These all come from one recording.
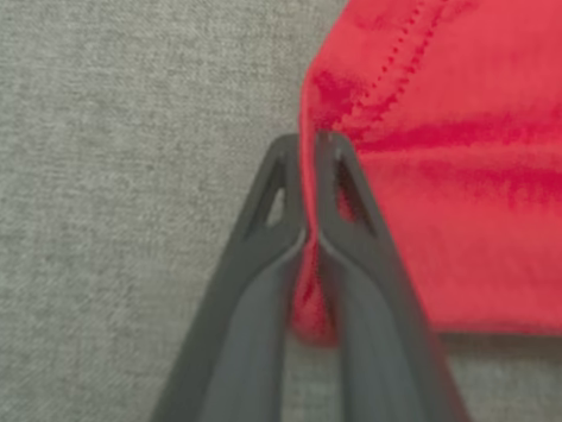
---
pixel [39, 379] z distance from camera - 4.3 in
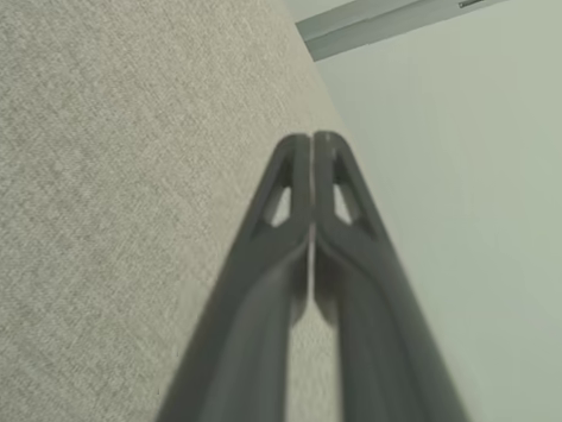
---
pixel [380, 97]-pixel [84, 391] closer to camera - pixel [84, 391]
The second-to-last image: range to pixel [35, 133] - 4.8 in
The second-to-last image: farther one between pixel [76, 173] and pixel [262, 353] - pixel [76, 173]
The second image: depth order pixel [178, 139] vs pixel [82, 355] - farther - pixel [178, 139]
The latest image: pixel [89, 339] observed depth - 7.7 in
